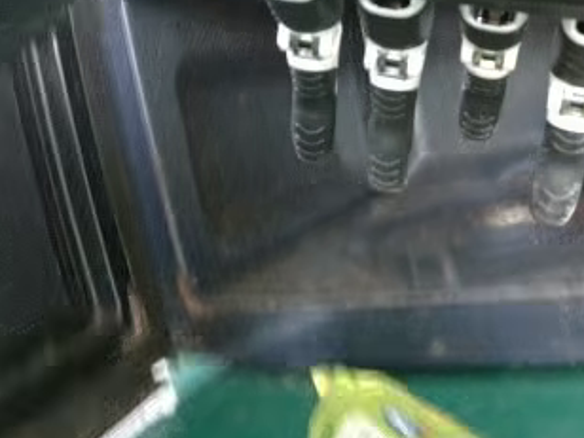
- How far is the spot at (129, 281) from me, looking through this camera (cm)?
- about 38.4 cm
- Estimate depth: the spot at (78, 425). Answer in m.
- about 0.337 m
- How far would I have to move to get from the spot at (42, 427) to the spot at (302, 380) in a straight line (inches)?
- about 5.5 in
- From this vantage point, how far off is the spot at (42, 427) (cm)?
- about 32.0 cm
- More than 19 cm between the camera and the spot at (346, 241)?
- yes
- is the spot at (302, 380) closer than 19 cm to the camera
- no
